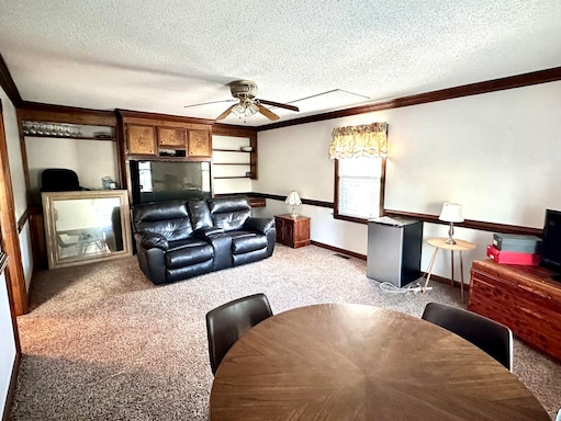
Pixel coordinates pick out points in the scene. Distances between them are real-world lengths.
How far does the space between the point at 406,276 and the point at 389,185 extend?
1334 millimetres

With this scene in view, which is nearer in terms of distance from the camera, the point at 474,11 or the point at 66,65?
the point at 474,11

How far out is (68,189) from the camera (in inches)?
183

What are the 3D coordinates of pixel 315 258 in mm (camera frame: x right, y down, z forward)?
(595, 790, 4824)

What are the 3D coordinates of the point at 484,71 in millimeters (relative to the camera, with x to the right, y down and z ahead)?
(2011, -1366, 2763)

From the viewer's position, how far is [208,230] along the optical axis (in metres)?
4.67

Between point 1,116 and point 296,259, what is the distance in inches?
154

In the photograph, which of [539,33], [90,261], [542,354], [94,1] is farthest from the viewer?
[90,261]

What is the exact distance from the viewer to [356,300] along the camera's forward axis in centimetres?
328

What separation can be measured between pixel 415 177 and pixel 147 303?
3681 mm

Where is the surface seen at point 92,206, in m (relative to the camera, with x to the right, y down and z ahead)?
(-3.02, -0.07, 4.79)

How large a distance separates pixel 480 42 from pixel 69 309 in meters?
4.49

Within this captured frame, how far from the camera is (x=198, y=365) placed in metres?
2.27

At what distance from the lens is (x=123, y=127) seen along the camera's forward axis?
4840mm

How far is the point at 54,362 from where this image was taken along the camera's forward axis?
7.62 ft

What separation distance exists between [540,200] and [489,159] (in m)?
0.64

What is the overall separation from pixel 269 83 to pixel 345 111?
184cm

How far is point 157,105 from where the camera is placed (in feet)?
14.5

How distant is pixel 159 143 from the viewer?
17.0ft

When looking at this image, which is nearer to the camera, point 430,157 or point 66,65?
point 66,65

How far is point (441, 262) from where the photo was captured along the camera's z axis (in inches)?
147

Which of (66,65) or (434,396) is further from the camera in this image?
(66,65)

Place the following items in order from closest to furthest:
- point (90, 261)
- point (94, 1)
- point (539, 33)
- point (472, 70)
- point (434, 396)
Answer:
point (434, 396) → point (94, 1) → point (539, 33) → point (472, 70) → point (90, 261)
